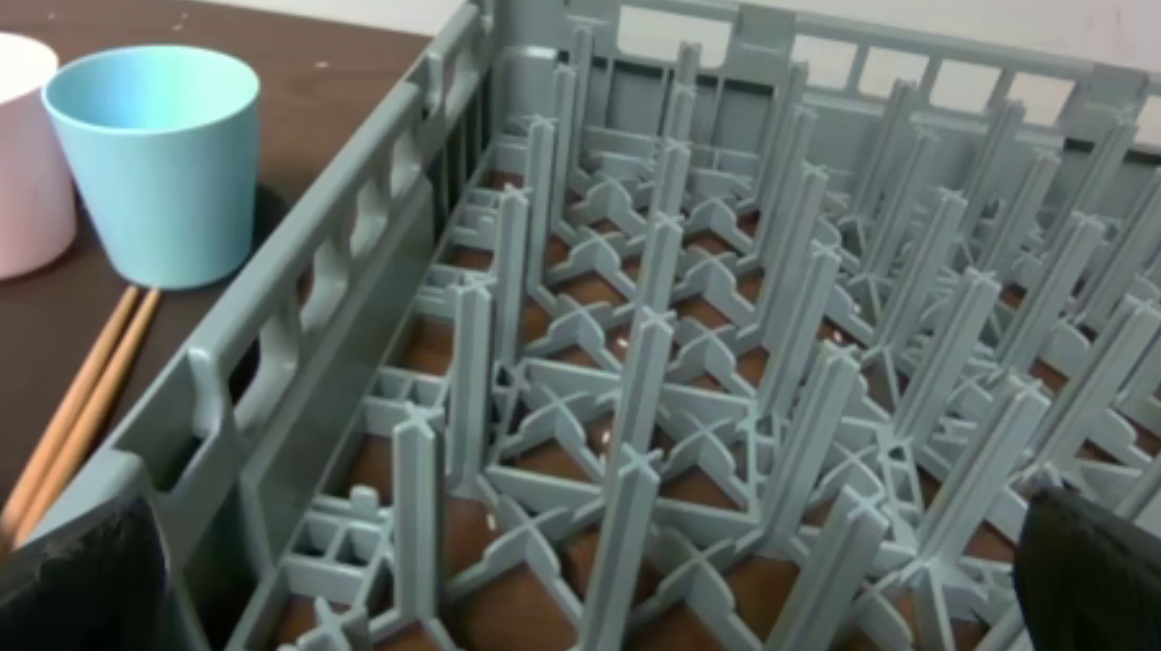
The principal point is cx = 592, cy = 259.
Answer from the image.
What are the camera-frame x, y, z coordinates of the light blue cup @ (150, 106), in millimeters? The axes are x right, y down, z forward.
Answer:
[-188, -65, 354]
